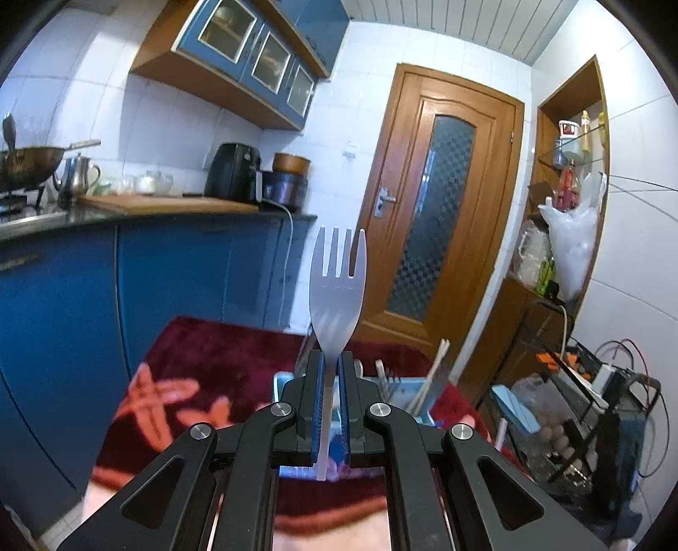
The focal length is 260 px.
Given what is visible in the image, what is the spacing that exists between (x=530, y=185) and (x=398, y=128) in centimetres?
82.8

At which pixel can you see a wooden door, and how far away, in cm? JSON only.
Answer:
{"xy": [440, 211], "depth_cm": 138.5}

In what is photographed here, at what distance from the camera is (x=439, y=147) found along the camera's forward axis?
128.6cm

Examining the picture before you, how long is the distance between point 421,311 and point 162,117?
1.76 m

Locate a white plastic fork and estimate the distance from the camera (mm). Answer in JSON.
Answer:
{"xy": [336, 288], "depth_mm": 124}

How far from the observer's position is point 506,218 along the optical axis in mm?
1262

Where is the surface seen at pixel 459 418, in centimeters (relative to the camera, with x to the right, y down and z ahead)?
(22.7, 23.0, 38.9)

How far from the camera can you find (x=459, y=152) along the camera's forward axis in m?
1.26

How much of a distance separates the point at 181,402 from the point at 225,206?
26.40 inches

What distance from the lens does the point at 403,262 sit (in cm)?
151.7

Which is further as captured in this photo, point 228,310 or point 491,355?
point 491,355

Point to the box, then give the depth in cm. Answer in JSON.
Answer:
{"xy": [407, 390], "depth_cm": 30.0}

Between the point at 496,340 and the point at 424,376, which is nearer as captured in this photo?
the point at 424,376

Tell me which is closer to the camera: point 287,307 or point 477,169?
point 477,169

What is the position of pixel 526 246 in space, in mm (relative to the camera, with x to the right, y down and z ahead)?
(993, -224, 1064)

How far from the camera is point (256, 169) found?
109.7 centimetres

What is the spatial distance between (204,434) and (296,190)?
4.751 ft

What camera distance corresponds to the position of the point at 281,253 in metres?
1.33

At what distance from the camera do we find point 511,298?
1093 mm

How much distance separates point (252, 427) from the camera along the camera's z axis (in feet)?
0.23
